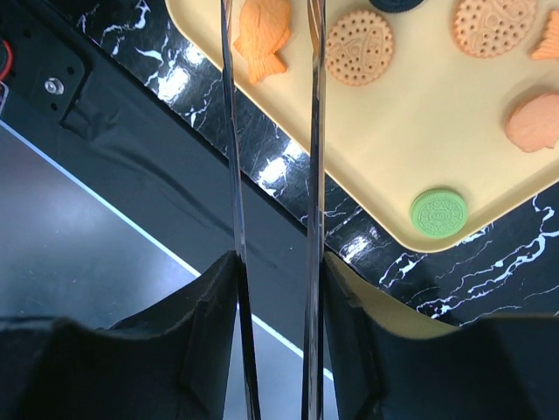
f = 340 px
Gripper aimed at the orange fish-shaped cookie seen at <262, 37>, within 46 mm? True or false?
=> true
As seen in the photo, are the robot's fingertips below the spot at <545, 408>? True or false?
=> false
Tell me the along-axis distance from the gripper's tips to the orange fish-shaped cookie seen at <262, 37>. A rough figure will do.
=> approx. 16 cm
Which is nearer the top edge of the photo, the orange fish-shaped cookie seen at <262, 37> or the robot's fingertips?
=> the orange fish-shaped cookie seen at <262, 37>
